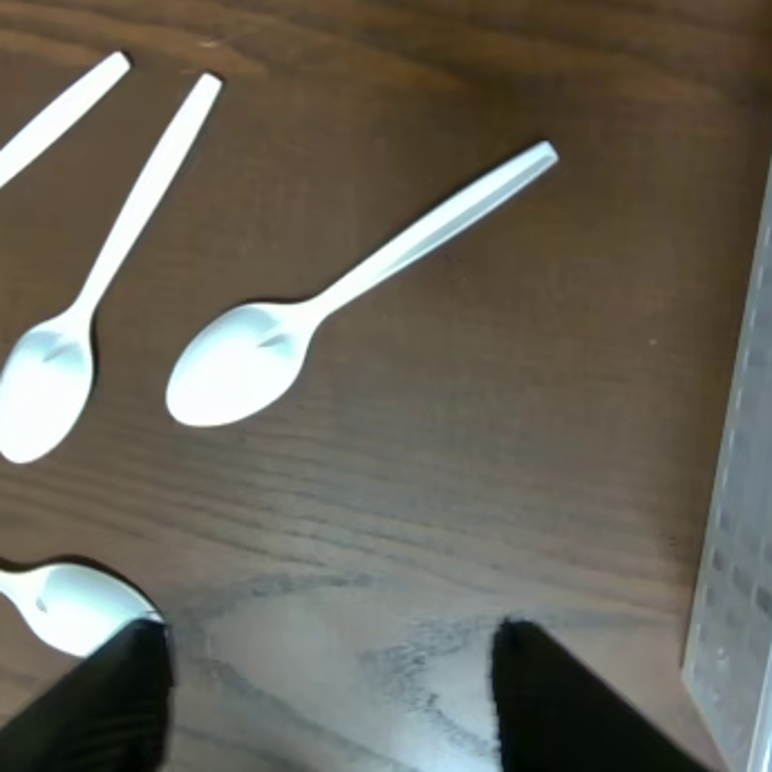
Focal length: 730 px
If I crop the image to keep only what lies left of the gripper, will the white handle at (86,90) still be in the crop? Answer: yes
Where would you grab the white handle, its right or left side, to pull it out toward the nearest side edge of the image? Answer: left
